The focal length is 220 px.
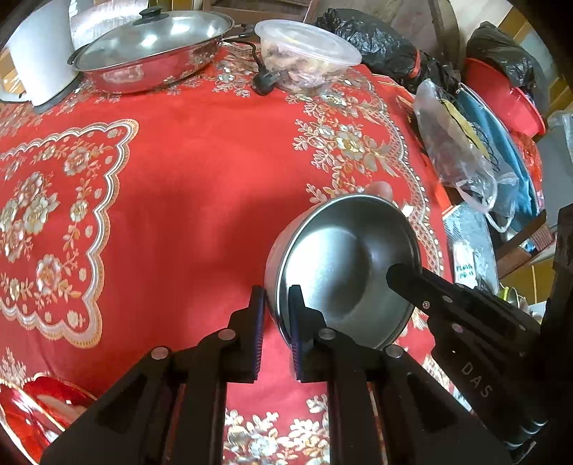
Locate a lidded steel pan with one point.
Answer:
[150,54]

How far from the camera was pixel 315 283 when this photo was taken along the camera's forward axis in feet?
0.482

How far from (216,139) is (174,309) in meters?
0.190

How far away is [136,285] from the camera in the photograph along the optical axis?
16.7 centimetres

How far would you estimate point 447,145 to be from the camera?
0.273m

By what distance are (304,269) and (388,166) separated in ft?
0.800

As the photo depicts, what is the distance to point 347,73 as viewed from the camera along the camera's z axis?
37.5 centimetres

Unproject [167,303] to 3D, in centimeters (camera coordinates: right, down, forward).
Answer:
(-9.5, 6.0, 17.0)

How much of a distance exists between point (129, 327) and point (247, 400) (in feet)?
0.409

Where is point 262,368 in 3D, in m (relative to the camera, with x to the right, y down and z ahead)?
(-0.012, 0.118, 0.170)

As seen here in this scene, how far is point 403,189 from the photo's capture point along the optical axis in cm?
28.1

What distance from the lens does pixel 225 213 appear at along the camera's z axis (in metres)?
0.209

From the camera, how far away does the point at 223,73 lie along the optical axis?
0.283 m

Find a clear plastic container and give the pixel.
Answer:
(308, 54)

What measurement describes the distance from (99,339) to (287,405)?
188mm

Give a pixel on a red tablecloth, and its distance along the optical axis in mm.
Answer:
(179, 200), 202 mm

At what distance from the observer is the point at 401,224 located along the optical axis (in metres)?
0.126

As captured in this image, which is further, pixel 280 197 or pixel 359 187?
pixel 359 187

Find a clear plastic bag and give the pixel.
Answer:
(455, 150)

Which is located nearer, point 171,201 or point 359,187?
point 171,201

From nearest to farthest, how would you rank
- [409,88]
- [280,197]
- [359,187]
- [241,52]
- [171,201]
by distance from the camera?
[171,201]
[280,197]
[359,187]
[241,52]
[409,88]
